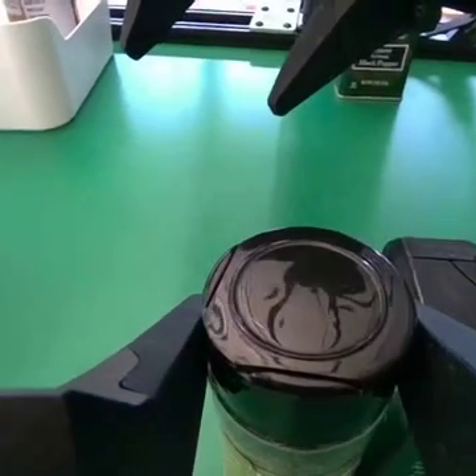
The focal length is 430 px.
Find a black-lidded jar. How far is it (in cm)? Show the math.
Position in the image: (311, 308)
Edge pixels: (210, 351), (403, 351)
Span in the image = 403 - 210 = 193 px
Actual span: about 3.6 cm
Depth = focal length * actual span / span in the image = 430 * 3.6 / 193 = 8.0 cm
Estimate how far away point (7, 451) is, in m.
0.036
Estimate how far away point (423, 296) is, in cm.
11.5
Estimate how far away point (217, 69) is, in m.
0.420
